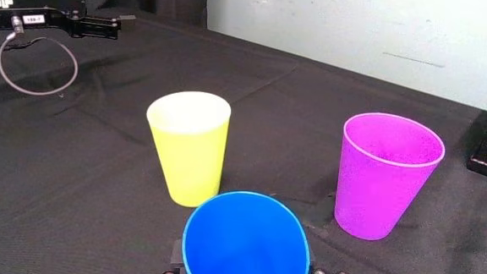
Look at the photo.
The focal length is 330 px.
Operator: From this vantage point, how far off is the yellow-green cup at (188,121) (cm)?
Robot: About 28.6 centimetres
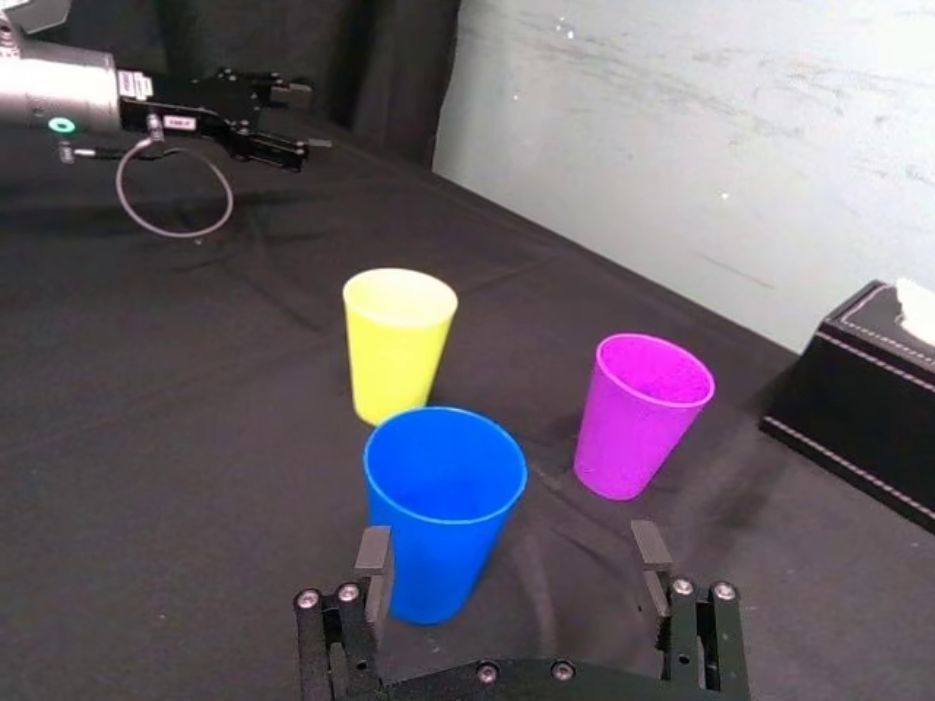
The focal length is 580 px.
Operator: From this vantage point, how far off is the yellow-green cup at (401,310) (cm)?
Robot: About 35.5 centimetres
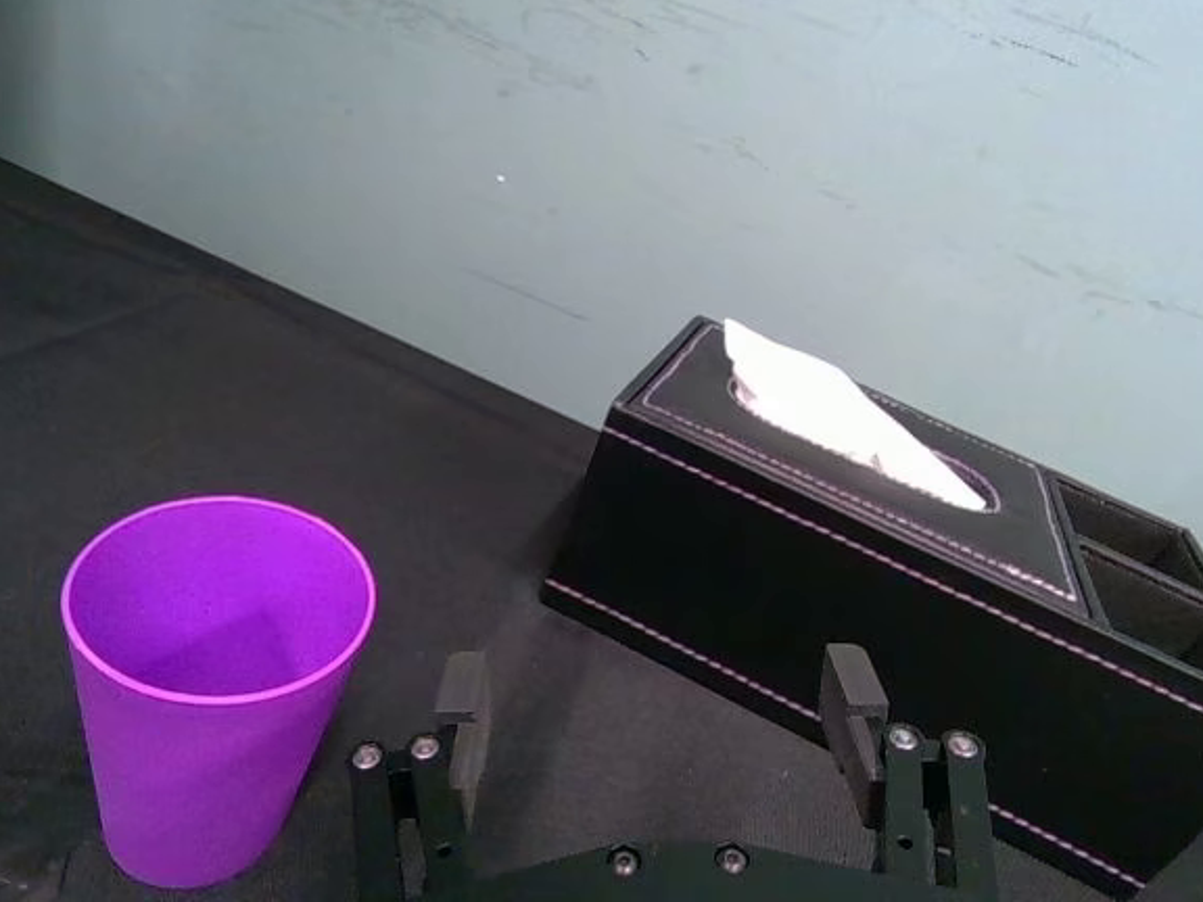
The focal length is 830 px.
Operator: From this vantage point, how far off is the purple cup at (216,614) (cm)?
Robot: About 21.8 centimetres
